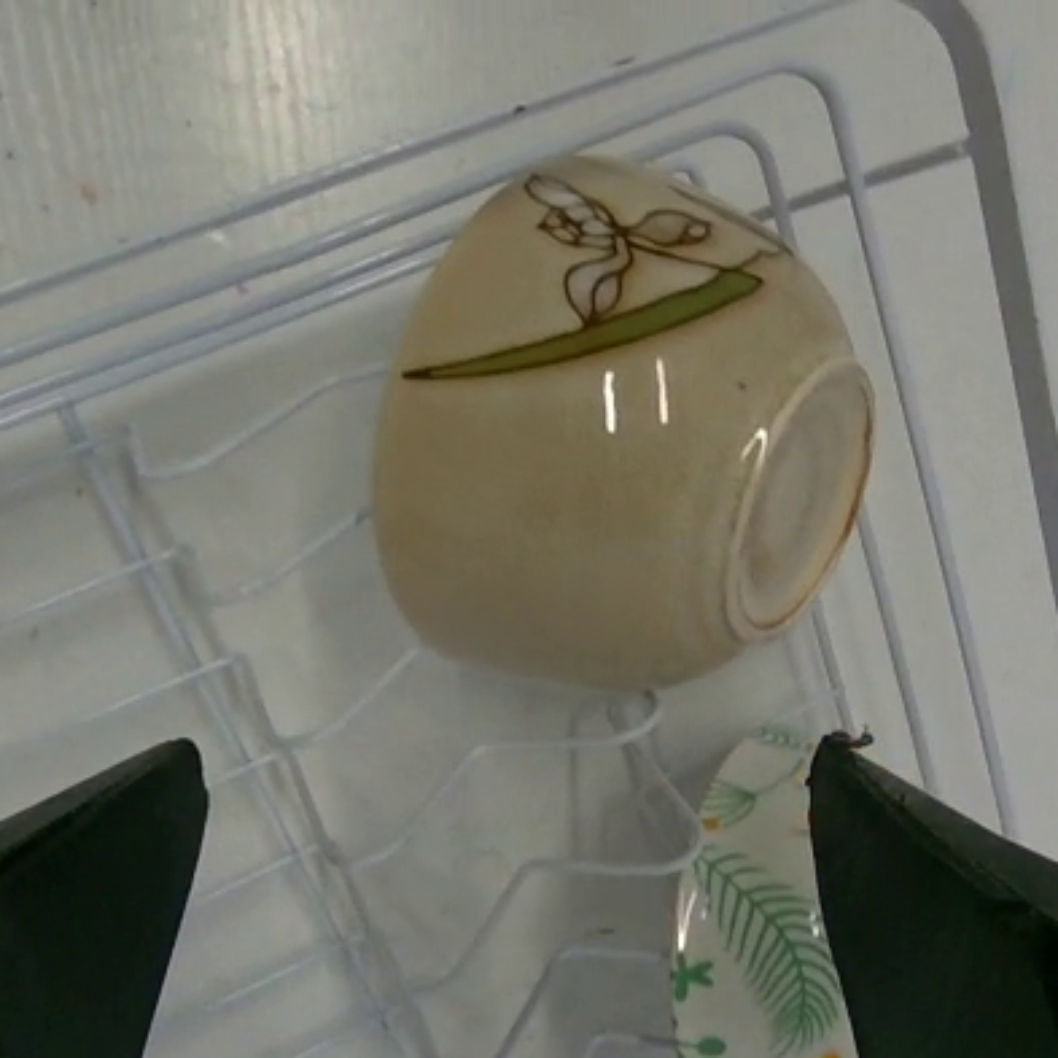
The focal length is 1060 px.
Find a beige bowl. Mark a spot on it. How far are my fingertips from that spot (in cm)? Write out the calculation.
Where the fingertips would meet: at (499, 772), depth: about 14.9 cm
Beige bowl: at (620, 464), depth: about 18.5 cm
Forward = object depth - fingertip depth = 18.5 - 14.9 = 3.6 cm
Right of the fingertips: about 2.0 cm
Down from the fingertips: about -4.9 cm
Total distance = sqrt(forward^2 + right^2 + down^2) = sqrt(3.6^2 + 2.0^2 + (-4.9)^2) = 6.4 cm
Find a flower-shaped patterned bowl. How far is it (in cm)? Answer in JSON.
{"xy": [760, 1008], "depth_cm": 24.4}
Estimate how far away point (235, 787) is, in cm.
30.3
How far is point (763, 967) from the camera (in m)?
0.244
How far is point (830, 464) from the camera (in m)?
0.214
